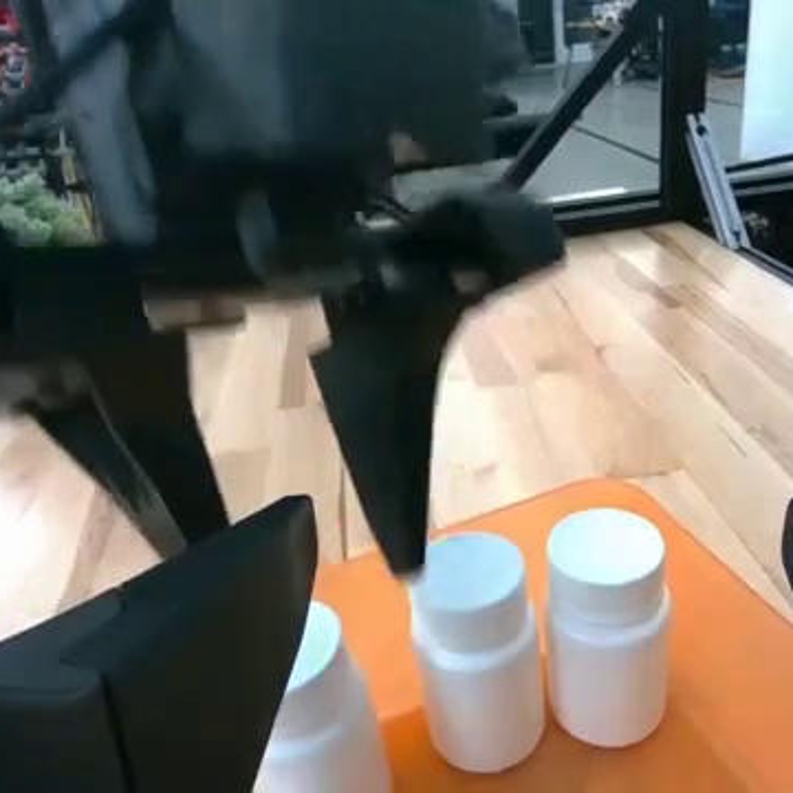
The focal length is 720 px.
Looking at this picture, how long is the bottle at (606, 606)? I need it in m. 0.078 meters
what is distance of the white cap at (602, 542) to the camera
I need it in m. 0.222 meters
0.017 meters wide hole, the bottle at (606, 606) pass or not No
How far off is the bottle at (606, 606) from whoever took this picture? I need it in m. 0.210 meters
